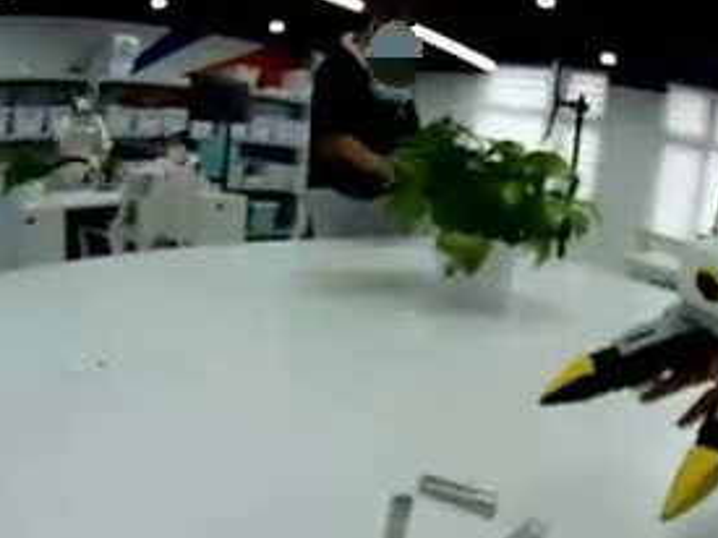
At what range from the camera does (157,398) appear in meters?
0.468

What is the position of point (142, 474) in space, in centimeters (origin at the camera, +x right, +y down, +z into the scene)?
(-15.3, 13.6, 34.5)

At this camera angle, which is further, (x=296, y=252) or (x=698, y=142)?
(x=698, y=142)

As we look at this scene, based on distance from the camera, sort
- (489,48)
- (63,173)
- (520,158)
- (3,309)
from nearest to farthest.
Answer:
1. (3,309)
2. (520,158)
3. (63,173)
4. (489,48)

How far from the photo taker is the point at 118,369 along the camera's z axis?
1.720 ft

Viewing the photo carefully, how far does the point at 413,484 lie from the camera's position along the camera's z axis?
0.372 m

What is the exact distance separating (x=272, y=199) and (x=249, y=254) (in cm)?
409.9

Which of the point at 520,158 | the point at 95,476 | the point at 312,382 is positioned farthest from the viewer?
the point at 520,158

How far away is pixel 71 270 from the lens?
3.251ft

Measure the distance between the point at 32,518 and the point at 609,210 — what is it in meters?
4.645

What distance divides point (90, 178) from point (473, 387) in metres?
3.214

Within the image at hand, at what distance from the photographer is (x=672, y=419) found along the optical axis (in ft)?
1.811

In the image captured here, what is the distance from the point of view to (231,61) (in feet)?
17.084

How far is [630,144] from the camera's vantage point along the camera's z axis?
4195mm

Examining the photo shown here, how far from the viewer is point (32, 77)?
3.996 metres

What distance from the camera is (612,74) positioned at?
4.246 metres

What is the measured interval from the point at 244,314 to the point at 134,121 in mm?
4378

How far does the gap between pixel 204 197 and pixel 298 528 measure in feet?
9.686

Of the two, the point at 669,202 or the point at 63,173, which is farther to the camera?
the point at 669,202

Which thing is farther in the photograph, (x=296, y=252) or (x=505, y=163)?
(x=296, y=252)

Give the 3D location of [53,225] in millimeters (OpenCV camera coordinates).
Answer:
(-1539, -302, 2529)

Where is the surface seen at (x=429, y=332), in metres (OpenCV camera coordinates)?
(0.099, 0.089, 0.771)

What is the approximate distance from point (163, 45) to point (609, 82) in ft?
13.023
